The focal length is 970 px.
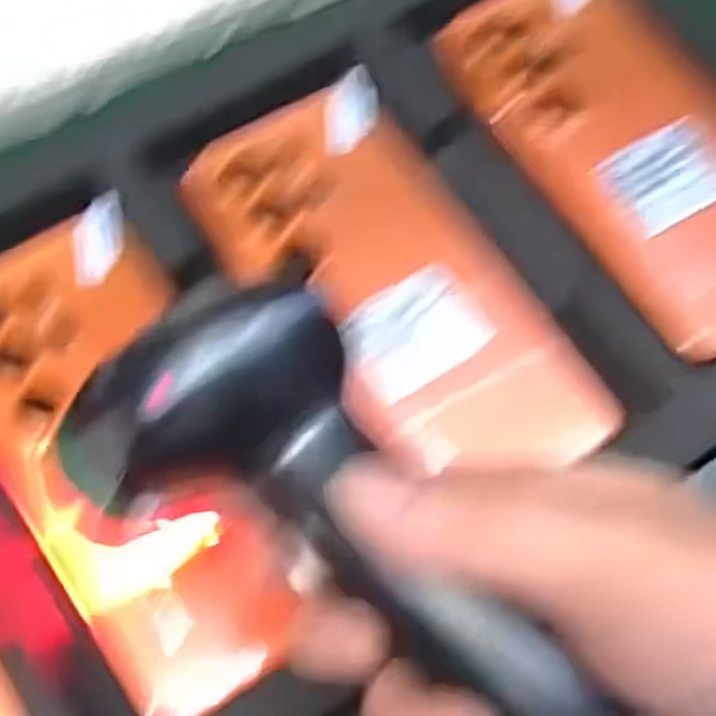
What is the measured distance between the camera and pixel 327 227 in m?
0.361

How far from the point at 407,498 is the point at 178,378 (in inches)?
2.24

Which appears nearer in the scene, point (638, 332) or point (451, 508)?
point (451, 508)

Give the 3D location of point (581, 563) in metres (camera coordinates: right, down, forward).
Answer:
(0.040, 0.038, 0.182)

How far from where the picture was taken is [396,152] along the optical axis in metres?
0.380

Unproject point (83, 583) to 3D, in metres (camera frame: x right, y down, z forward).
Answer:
(-0.089, 0.073, 0.299)

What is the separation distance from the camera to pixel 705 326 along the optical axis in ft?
1.224

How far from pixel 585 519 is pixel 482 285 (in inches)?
7.15

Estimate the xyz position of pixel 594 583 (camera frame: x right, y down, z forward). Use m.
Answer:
(0.042, 0.041, 0.182)

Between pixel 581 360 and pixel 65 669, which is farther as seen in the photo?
pixel 581 360

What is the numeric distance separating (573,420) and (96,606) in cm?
17.0

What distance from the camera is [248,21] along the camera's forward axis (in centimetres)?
45.9

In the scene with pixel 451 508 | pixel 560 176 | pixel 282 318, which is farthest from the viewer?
pixel 560 176

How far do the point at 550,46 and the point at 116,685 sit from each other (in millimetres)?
299

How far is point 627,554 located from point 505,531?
0.85 inches

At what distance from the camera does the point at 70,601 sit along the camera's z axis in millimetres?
296

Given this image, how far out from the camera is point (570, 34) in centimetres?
41.4

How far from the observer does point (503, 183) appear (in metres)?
0.391

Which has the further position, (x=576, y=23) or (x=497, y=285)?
(x=576, y=23)

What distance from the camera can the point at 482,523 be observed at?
189 millimetres

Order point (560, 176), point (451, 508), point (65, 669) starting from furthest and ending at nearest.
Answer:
point (560, 176), point (65, 669), point (451, 508)

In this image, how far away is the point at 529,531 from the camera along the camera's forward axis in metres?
0.186
